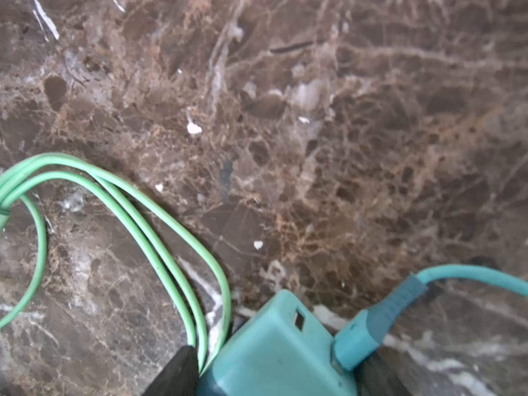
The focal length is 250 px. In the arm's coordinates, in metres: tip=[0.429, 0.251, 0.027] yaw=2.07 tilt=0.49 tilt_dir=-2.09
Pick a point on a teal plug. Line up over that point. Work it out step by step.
Teal plug: pixel (279, 363)
Spot straight below the gripper: (276, 357)
Error right in the image ≈ 0.005 m
Error up in the image ≈ 0.010 m, after correcting for the viewing angle (in raw pixels, the point is below the landing spot)
Image right, in the arm's axes = (cos(yaw), sin(yaw)) = (cos(2.07), sin(2.07)) = (-0.479, 0.878)
Image up, in the arm's axes = (-sin(yaw), cos(yaw)) = (-0.878, -0.479)
Move = error right × image right + error up × image up = 0.005 × (-0.479, 0.878) + 0.010 × (-0.878, -0.479) = (-0.011, 0.000) m
Goal = tip + move = (0.429, 0.251) + (-0.011, 0.000) = (0.418, 0.251) m
Length of the move = √((-0.011)² + 0.000²) = 0.011 m
Already lined up (within 0.02 m)? 0.011 < 0.02, so yes
